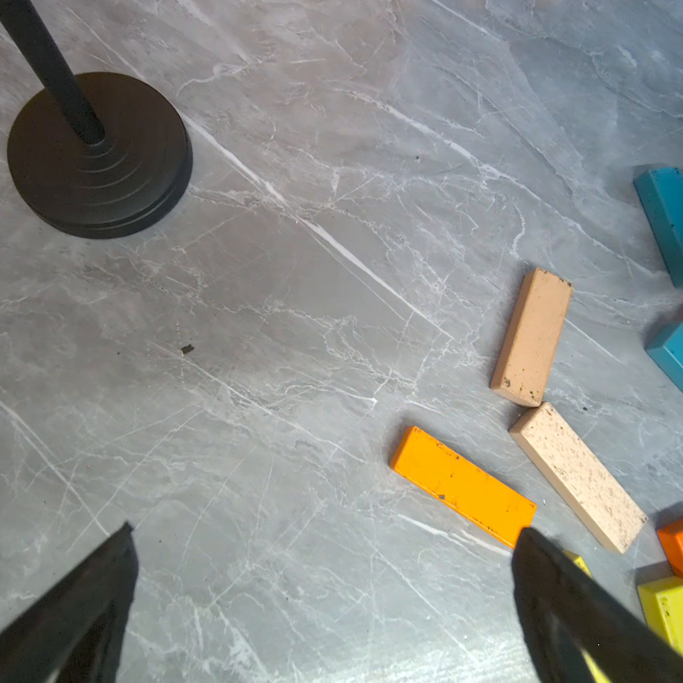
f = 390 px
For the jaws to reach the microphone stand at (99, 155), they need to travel 6 inches left, 3 inches up and 8 inches forward.
